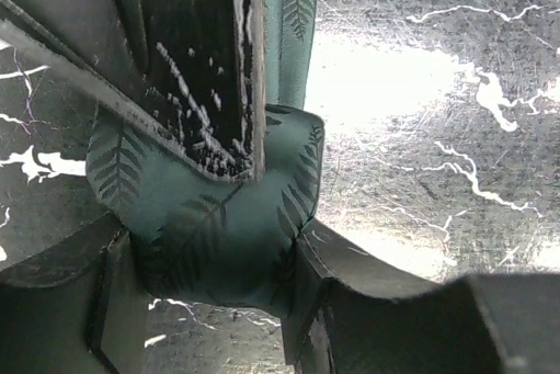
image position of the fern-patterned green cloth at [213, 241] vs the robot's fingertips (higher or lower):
lower
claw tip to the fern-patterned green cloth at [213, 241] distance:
5.0 cm
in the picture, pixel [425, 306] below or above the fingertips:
below
